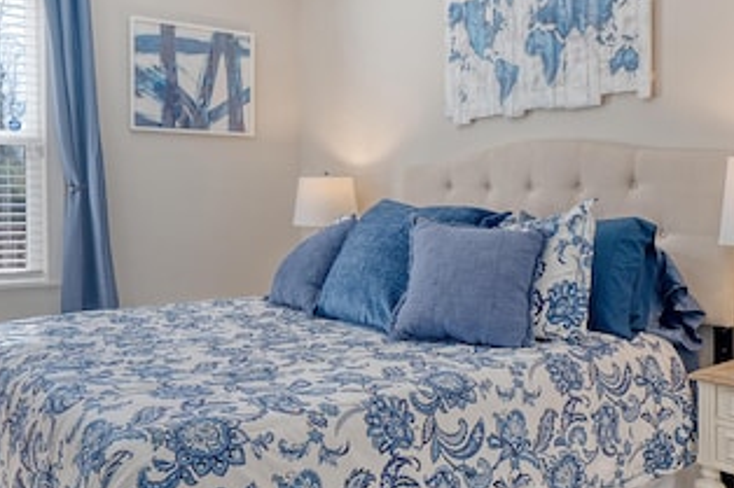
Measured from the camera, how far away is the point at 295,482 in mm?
1499

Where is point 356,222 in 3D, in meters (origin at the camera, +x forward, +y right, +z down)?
(3.02, -0.05, -0.09)

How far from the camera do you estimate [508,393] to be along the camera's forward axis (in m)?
1.94

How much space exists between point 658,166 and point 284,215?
2387 mm

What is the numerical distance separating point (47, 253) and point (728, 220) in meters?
2.99

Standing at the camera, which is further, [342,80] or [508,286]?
[342,80]

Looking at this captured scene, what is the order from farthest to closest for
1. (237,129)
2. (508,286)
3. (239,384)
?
(237,129)
(508,286)
(239,384)

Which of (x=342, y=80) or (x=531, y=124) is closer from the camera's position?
(x=531, y=124)

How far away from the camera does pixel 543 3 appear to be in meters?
3.06

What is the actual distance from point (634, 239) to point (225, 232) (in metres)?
2.46

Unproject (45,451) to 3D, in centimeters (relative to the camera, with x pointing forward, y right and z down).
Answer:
(159, -68, 44)

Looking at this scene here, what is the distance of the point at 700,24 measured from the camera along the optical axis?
8.63ft

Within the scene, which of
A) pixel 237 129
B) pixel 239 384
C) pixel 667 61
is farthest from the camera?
pixel 237 129

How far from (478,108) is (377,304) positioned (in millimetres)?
1233

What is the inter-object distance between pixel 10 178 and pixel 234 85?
1.33m

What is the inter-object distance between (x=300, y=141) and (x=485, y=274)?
2.52 metres

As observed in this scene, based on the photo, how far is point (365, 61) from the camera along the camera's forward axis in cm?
405

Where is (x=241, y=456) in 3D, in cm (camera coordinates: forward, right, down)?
(144, -24, 40)

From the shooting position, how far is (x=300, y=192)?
3977 millimetres

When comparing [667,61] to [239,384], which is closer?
[239,384]

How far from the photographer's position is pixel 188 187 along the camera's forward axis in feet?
13.5

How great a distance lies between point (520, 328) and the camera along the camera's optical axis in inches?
87.2

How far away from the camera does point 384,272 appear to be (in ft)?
8.65
